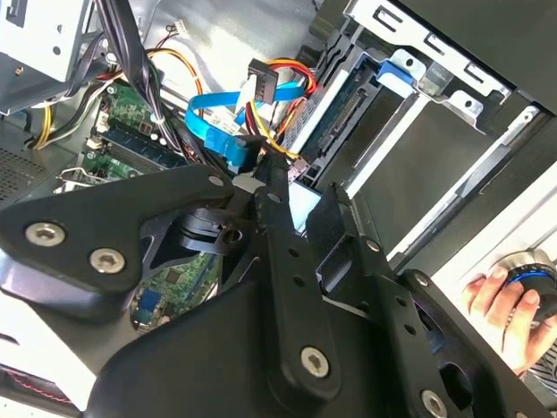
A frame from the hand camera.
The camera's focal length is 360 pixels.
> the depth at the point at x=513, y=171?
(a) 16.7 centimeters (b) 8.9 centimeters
(a) 16.7 centimeters
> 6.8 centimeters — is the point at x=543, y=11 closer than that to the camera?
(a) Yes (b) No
(b) No
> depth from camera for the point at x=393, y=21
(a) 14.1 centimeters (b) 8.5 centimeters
(a) 14.1 centimeters
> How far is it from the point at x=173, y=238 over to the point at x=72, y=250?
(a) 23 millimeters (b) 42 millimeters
(b) 42 millimeters
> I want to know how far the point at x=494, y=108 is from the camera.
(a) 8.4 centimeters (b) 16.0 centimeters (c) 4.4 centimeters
(b) 16.0 centimeters
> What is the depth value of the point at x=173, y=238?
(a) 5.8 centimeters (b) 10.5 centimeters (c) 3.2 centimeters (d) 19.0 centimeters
(b) 10.5 centimeters
